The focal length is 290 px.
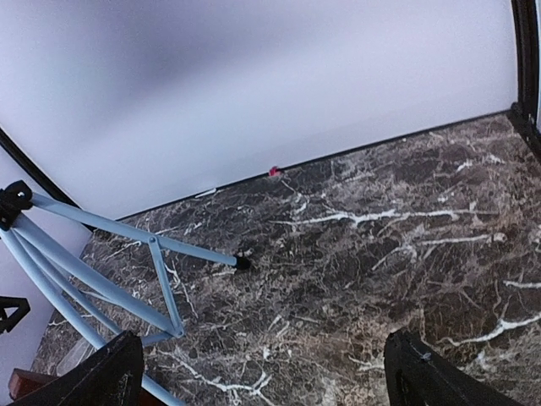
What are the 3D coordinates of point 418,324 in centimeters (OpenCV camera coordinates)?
(15.9, 12.2, 24.8)

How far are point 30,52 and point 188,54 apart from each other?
392 mm

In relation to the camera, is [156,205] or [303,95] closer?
[303,95]

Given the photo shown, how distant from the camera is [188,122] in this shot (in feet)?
1.705

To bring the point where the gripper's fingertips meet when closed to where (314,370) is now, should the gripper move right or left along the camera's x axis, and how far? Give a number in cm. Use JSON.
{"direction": "right", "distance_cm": 5.5}

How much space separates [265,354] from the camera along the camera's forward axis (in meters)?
0.311

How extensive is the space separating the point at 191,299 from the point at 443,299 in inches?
13.92

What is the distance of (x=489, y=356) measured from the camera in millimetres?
186

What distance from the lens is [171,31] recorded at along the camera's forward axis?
15.30 inches

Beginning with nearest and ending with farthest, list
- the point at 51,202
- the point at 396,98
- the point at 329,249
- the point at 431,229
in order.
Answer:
the point at 51,202 < the point at 431,229 < the point at 329,249 < the point at 396,98

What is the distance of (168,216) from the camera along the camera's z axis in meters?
0.637

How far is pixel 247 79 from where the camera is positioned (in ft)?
1.434

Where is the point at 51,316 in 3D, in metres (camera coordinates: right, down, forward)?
(-0.602, 0.321, 0.634)

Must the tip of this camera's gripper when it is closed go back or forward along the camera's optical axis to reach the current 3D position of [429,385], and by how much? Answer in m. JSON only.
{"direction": "back", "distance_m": 0.031}

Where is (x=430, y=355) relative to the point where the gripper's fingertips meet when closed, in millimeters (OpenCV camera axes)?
(51, -6, -24)

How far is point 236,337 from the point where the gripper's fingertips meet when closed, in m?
0.283

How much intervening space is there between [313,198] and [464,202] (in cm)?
22.6

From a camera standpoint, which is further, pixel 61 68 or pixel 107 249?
pixel 107 249

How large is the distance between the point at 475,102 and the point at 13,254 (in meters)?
0.645

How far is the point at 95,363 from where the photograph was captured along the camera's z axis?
6.8 centimetres

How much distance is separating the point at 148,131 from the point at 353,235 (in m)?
0.442

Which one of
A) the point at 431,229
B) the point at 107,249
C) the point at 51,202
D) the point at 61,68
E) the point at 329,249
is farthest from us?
the point at 107,249

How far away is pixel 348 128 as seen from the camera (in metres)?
0.473

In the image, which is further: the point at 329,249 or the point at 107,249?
the point at 107,249

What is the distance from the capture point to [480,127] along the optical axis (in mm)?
357

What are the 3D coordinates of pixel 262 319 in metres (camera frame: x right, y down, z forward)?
(0.000, 0.146, 0.348)

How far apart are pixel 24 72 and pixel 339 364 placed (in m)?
0.810
